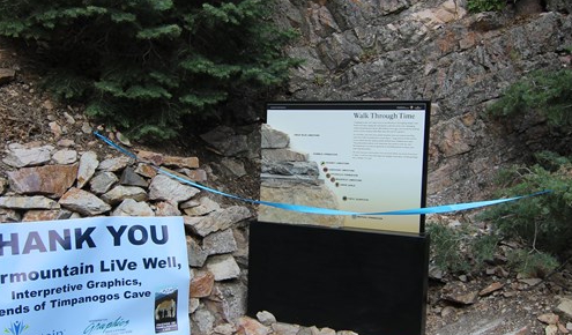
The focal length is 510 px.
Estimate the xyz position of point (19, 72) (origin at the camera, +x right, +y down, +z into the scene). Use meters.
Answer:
(-2.49, -0.89, 4.67)

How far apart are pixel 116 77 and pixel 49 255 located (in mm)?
1903

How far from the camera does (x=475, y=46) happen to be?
6054 mm

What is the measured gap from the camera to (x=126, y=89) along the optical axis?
4.79m

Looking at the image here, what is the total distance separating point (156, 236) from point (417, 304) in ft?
6.57

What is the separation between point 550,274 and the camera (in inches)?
161

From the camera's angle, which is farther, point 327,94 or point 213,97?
point 327,94

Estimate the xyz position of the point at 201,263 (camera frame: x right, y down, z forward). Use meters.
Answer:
(-0.70, 0.79, 4.21)

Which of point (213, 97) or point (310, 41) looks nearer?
point (213, 97)

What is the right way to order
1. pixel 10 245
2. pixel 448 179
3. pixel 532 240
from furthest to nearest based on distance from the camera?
pixel 448 179
pixel 532 240
pixel 10 245

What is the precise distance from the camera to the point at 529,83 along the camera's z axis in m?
5.21

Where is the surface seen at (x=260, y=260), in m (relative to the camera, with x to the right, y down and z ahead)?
(-0.21, 0.76, 4.20)

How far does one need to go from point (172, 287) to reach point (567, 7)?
543 cm

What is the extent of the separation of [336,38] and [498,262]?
342cm

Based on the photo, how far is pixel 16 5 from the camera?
4476 mm

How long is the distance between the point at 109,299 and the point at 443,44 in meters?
4.71

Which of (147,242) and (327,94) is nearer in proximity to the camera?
(147,242)

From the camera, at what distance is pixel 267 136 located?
4192mm

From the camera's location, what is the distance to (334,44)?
21.3 ft

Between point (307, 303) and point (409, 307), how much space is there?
787 mm

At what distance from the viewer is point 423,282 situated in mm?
3750

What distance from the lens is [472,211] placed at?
17.0 feet

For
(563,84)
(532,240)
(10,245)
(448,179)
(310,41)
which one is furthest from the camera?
(310,41)
